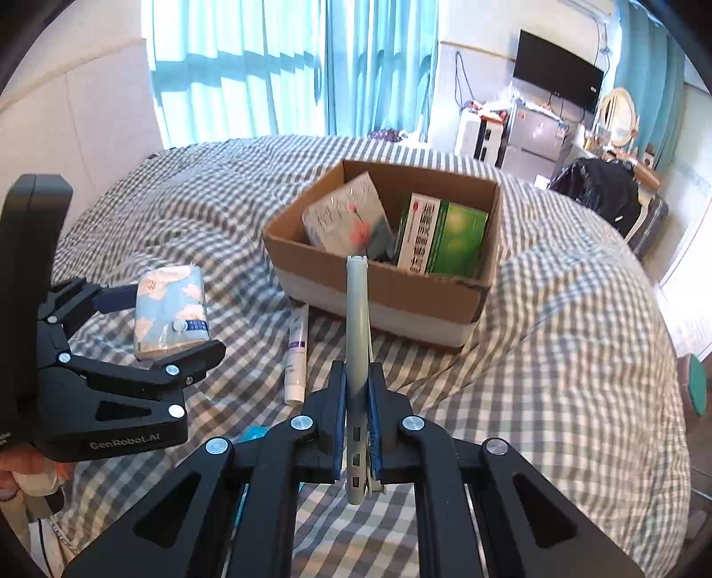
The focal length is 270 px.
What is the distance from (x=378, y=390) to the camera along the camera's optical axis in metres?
0.09

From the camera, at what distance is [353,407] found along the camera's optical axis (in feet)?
0.32

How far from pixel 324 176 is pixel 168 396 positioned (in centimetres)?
30.7

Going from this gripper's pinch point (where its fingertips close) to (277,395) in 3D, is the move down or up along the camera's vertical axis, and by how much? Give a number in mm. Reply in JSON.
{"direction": "down", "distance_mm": 62}

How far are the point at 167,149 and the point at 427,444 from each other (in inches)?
47.33

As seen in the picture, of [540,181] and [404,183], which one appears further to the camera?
[540,181]

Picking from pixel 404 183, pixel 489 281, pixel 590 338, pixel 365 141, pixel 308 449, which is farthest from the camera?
pixel 365 141

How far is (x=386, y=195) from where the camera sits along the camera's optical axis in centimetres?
36.7

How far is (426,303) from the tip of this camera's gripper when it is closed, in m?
0.12

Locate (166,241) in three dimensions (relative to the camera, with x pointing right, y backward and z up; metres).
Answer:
(-0.297, -0.350, 0.091)

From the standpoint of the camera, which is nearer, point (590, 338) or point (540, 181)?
point (590, 338)

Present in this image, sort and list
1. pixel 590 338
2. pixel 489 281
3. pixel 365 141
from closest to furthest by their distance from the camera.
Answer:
pixel 489 281, pixel 590 338, pixel 365 141

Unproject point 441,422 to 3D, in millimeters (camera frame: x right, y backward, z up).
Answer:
(71, -203, -102)

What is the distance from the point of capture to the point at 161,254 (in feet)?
1.04

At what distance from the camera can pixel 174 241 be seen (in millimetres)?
338

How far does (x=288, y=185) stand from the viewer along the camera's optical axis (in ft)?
1.61

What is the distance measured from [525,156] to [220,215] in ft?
6.18

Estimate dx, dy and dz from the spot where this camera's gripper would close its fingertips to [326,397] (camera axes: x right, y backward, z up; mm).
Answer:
(-11, 44, 4)

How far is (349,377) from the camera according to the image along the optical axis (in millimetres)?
102

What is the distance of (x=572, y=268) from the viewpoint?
0.31m

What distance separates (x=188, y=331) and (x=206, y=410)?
0.389 feet

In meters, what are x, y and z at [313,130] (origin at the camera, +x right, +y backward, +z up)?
(-0.349, -1.951, 1.392)

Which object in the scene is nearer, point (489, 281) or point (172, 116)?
point (489, 281)

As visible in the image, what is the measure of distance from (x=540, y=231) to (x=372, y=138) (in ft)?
6.30

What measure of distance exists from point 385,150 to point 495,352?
1.660 feet

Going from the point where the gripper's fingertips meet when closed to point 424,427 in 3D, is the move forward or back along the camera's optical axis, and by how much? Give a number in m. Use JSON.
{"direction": "back", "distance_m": 0.061}

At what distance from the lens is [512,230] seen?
0.41 m
